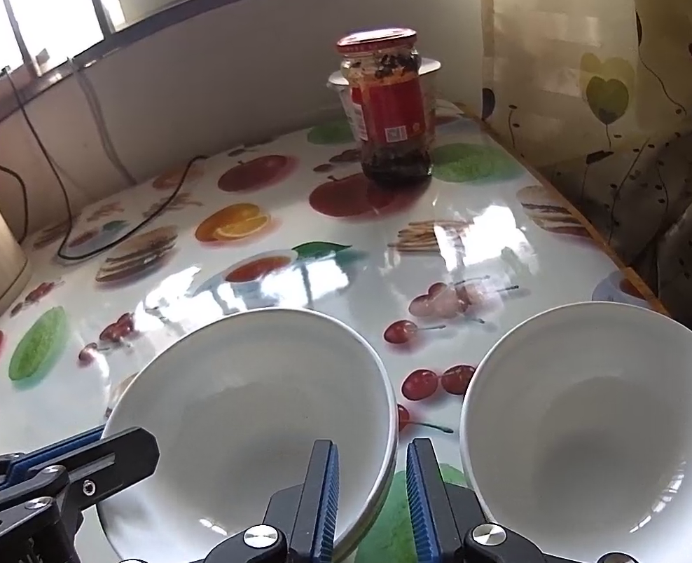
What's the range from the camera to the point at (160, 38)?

The point at (160, 38) sits about 47.7 cm away.

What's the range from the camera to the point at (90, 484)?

The point at (90, 484) sits about 10.5 cm away.

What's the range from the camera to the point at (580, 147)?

The point at (580, 147) sits about 41.7 cm away.

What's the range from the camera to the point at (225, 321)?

The point at (225, 321) sits about 17.0 cm away.

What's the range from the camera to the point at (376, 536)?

The point at (376, 536) sits about 15.7 cm away.

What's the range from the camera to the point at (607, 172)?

The point at (607, 172) sits about 40.1 cm away.

